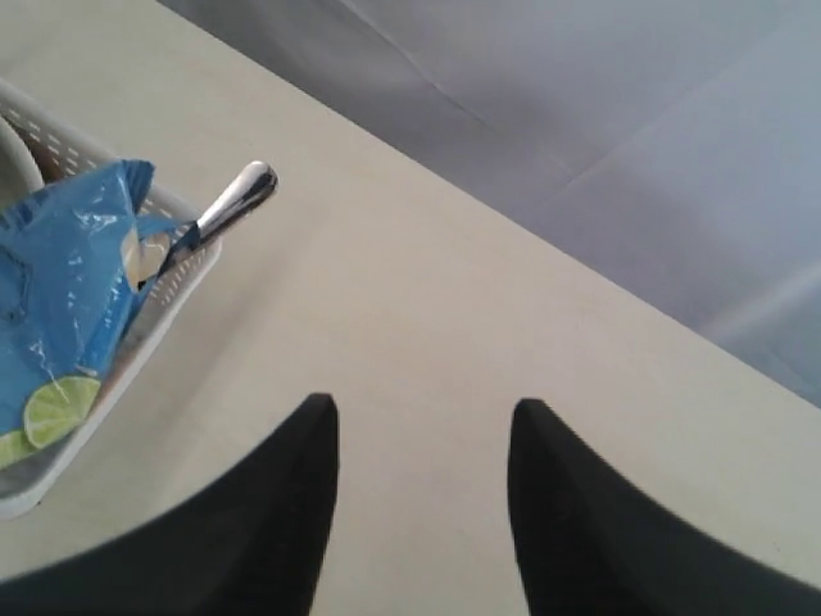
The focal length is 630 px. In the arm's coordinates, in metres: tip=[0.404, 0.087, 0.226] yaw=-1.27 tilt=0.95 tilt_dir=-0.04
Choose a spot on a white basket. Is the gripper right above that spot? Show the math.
White basket: at (27, 480)
Going straight down, the gripper lands at: (192, 572)
Error right in the image ≈ -0.074 m
Error up in the image ≈ 0.019 m
Image right, in the arm's axes = (cos(yaw), sin(yaw)) = (cos(-1.27), sin(-1.27)) = (0.296, -0.955)
Image up, in the arm's axes = (-sin(yaw), cos(yaw)) = (0.955, 0.296)
Move = error right × image right + error up × image up = -0.074 × (0.296, -0.955) + 0.019 × (0.955, 0.296) = (-0.004, 0.076) m
Goal = tip + move = (0.404, 0.087) + (-0.004, 0.076) = (0.400, 0.163) m
Length of the move = √((-0.004)² + 0.076²) = 0.076 m
Lined up (within 0.02 m)? 0.076 ≥ 0.02, so no
